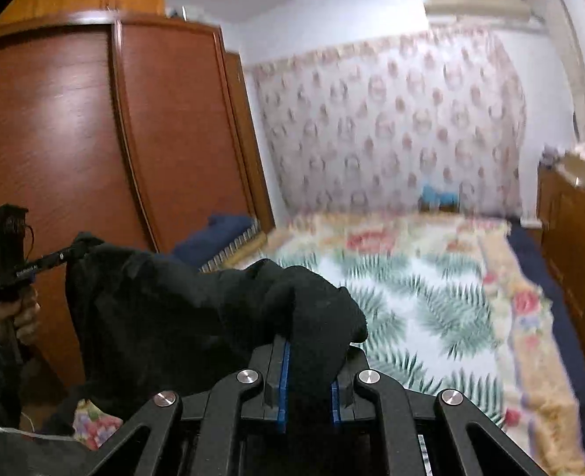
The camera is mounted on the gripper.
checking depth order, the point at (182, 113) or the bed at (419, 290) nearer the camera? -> The bed at (419, 290)
